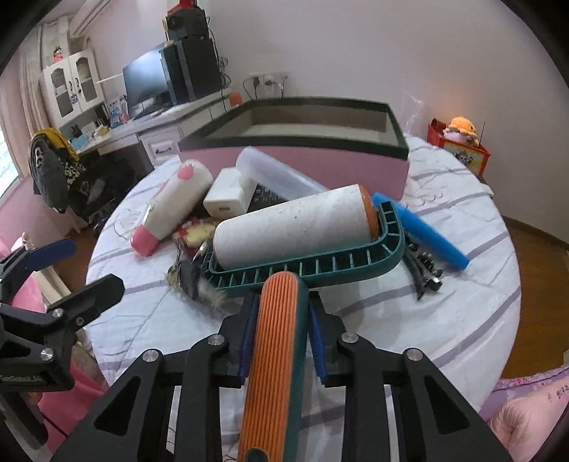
Prompt: Which is the closer of the two, the lint roller seen at (295, 227) or the spot at (258, 358)?
(a) the spot at (258, 358)
(b) the lint roller seen at (295, 227)
Response: (a) the spot at (258, 358)

Prompt: Find the depth of the spot at (400, 306).
(a) 3.9 centimetres
(b) 8.6 centimetres
(c) 12.6 centimetres
(d) 5.8 centimetres
Response: (c) 12.6 centimetres

Prompt: Say the depth of the spot at (394, 113).
(a) 180.5 centimetres
(b) 20.8 centimetres
(c) 87.9 centimetres
(d) 42.8 centimetres
Response: (c) 87.9 centimetres

Prompt: Need the farther of the spot at (139, 138) and the spot at (385, 309) from the camera.
(a) the spot at (385, 309)
(b) the spot at (139, 138)
Response: (b) the spot at (139, 138)

Prompt: Check if the spot at (180, 300) is closer to camera than the spot at (95, 278).
(a) Yes
(b) No
Response: (a) Yes

